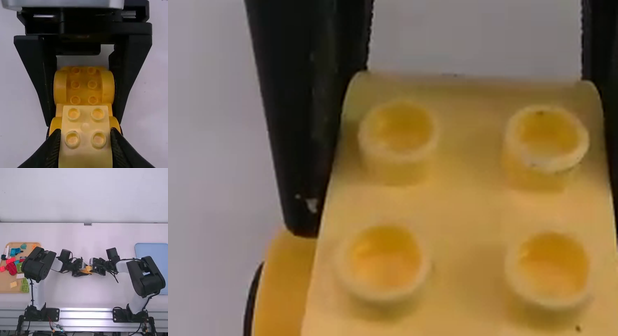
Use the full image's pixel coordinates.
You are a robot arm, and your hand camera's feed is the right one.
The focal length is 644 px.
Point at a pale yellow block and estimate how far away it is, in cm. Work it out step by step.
Position in the image: (460, 250)
Endpoints: (318, 237), (617, 249)
Span in the image = √((617 − 318)² + (249 − 237)²) = 299 px
Real span ≈ 3.3 cm
Depth = focal length × real span / span in the image = 644 × 3.3 / 299 = 7.1 cm
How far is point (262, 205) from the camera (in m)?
0.13
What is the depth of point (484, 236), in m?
0.07
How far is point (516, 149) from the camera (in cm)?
7.4
